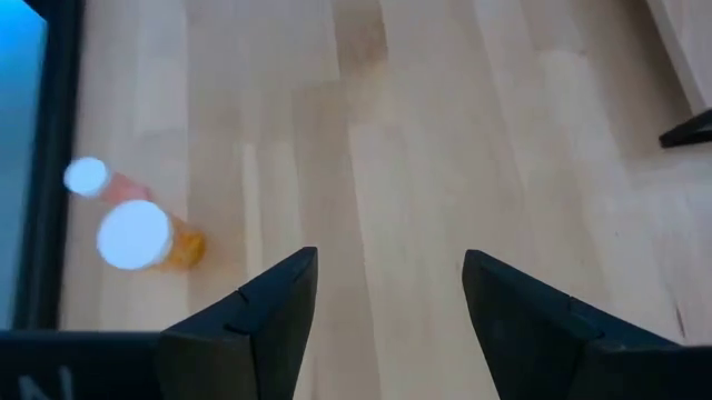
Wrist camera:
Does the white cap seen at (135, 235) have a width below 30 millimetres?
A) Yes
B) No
B)

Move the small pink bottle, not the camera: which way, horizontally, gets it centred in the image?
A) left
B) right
B)

